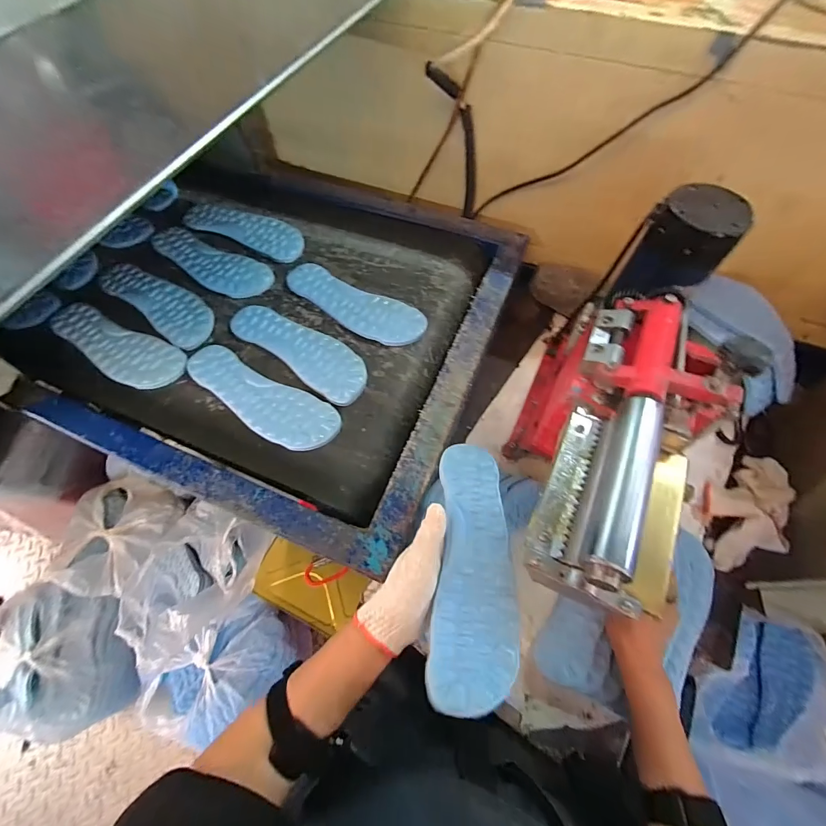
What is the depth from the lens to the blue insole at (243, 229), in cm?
66.1
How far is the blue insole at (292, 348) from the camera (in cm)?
54.8
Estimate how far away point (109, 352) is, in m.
0.55
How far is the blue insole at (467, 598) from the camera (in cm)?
36.0
